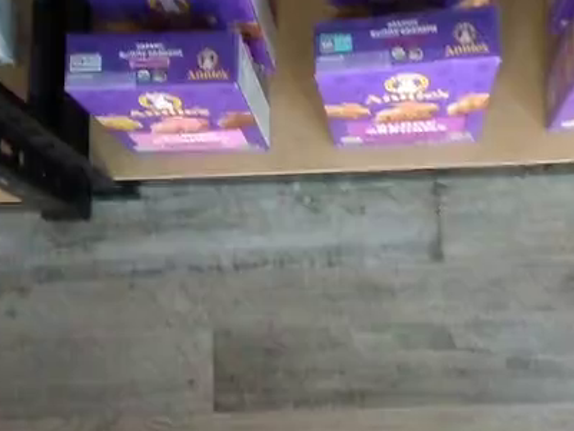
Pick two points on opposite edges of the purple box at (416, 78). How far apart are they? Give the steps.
Actual size ≈ 13.6 cm
Endpoints: (319, 87), (495, 72)
Size in the image = √((495 - 319)² + (87 - 72)²) = 177 px
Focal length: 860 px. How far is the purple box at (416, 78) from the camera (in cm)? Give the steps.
Depth = focal length · actual size / size in the image = 860 · 13.6 / 177 = 66.1 cm
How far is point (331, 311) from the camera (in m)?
0.88
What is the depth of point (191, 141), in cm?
81.6
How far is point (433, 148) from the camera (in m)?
0.83
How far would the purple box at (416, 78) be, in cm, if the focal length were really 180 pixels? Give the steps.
Depth = focal length · actual size / size in the image = 180 · 13.6 / 177 = 13.8 cm
